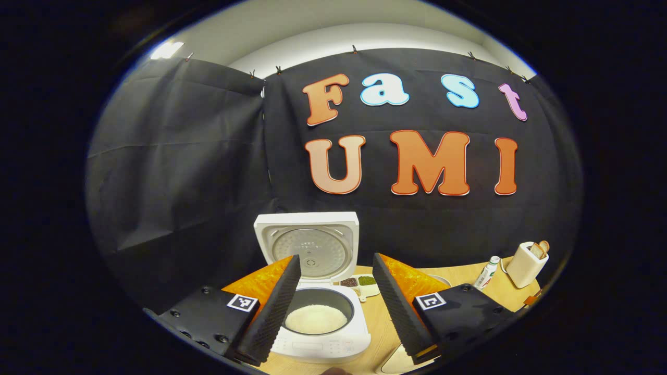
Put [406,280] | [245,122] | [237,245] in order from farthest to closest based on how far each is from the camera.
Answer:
[245,122], [237,245], [406,280]

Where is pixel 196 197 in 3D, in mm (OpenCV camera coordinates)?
(-581, 32, 531)

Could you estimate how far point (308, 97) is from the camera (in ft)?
2.660

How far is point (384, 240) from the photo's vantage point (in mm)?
750

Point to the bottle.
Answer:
[485, 273]

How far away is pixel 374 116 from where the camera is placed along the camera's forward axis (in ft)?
2.222

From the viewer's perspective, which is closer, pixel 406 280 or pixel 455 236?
pixel 406 280

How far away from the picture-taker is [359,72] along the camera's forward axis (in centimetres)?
66.4

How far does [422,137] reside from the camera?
1.948 ft

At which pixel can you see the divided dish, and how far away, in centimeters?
[359, 282], 60.2 centimeters

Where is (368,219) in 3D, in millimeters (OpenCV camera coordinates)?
(168, 158, 777)

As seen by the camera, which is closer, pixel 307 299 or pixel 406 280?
pixel 406 280

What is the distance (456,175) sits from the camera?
54.9cm

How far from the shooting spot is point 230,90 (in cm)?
67.9

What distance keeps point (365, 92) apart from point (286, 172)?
2.194ft

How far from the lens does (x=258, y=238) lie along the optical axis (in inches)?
13.83

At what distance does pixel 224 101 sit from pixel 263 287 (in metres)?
1.032

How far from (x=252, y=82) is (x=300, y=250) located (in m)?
1.213

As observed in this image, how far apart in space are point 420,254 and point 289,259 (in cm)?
75.9

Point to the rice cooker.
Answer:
[328,337]
